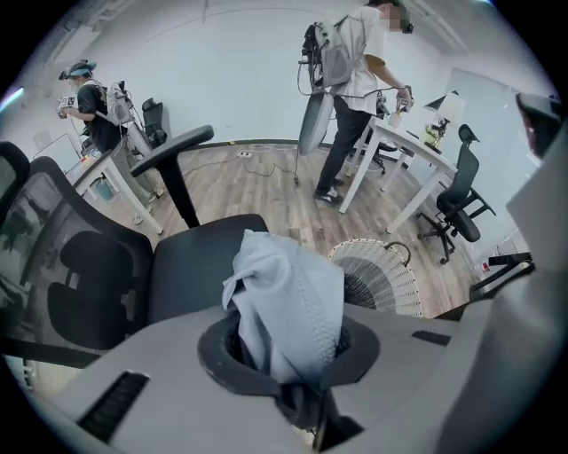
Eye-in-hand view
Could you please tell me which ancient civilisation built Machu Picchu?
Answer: The Inca
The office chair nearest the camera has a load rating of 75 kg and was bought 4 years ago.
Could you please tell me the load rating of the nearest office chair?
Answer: The nearest office chair has a load rating of 75 kg.
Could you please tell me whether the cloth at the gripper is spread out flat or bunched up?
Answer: Bunched up
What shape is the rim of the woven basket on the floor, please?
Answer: Rounded
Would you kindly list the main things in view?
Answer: There are two people wearing backpacks, office chairs, white tables, a woven basket and a grey cloth held by a gripper.
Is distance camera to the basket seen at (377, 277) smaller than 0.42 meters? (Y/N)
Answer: N
